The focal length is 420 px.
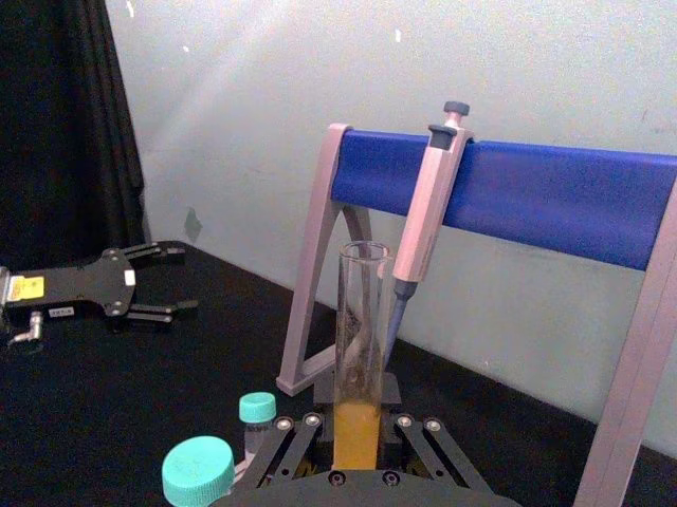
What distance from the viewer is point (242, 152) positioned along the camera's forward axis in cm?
68.3

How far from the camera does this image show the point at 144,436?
0.377 meters

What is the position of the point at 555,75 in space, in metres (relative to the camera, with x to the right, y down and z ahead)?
(0.190, -0.155, 0.357)

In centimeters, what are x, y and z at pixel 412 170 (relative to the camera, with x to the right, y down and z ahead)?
(6.3, -6.9, 34.5)

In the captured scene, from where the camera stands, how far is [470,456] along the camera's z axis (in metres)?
0.364

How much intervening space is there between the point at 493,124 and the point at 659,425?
0.312m

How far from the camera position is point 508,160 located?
29.4 cm

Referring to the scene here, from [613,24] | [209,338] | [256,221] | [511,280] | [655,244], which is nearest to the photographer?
[655,244]

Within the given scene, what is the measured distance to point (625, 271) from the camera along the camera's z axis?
36.0cm

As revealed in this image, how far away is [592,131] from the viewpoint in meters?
0.349

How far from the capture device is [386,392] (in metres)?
0.144

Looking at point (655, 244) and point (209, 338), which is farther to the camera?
point (209, 338)

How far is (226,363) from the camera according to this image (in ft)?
1.594

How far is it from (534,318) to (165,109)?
2.441ft

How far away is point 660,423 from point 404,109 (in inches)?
15.34

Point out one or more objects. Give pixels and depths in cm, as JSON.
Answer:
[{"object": "tube", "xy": [360, 349], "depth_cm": 12.5}]

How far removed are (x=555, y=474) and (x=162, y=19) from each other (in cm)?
87.1

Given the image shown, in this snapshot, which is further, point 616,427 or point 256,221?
point 256,221
